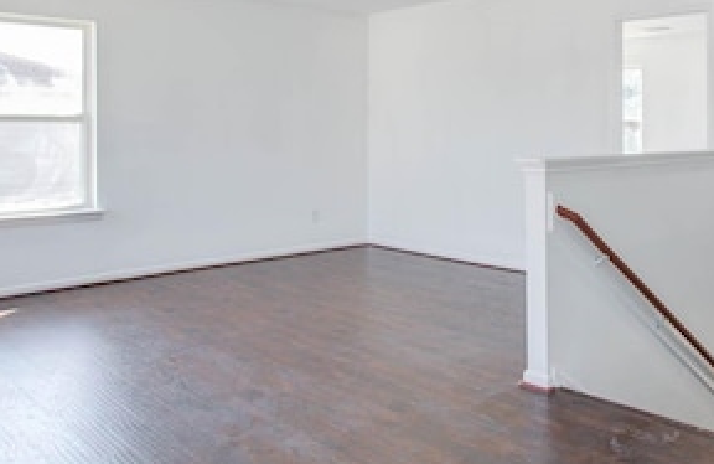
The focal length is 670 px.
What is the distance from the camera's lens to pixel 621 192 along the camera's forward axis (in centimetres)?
360

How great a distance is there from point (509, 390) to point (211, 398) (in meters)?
1.41

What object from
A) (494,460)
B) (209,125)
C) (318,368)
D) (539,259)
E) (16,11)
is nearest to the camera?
(494,460)

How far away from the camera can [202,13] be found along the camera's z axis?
253 inches

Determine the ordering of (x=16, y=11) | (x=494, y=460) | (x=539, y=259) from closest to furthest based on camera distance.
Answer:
(x=494, y=460), (x=539, y=259), (x=16, y=11)

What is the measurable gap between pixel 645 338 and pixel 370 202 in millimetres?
4261

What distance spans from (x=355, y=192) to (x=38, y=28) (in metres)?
3.32

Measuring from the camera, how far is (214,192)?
6754 millimetres

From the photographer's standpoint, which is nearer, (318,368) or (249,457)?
(249,457)

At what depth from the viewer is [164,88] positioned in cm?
636

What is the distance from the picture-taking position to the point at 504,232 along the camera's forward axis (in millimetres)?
6085

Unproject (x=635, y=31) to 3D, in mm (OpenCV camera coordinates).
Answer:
(3293, -2363, 7286)

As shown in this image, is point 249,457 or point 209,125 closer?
point 249,457

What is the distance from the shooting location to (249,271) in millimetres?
6522

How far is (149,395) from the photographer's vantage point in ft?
12.0

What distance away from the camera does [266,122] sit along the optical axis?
6.94 m

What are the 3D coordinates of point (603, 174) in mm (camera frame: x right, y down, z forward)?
(1341, -305, 3477)

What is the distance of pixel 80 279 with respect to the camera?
6.21 m

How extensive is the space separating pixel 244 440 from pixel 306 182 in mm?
4429

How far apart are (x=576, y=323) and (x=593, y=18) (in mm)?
2951

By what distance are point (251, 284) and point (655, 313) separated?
336cm

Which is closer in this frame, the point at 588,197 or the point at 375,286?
the point at 588,197

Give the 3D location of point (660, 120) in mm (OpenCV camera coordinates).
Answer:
(4189, -1516, 8599)
